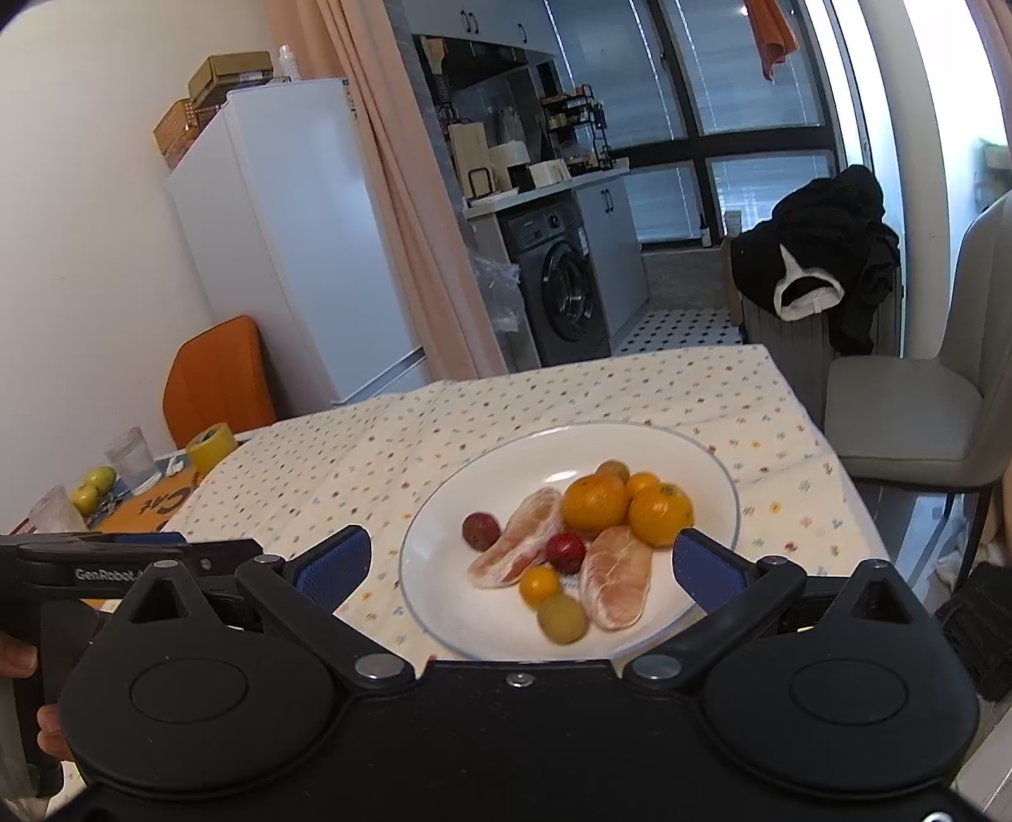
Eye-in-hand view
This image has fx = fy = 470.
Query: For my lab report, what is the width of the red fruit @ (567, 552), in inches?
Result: roughly 0.9 inches
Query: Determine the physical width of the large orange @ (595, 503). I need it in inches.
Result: roughly 1.6 inches
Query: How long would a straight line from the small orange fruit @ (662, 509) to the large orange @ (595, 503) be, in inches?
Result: roughly 1.7 inches
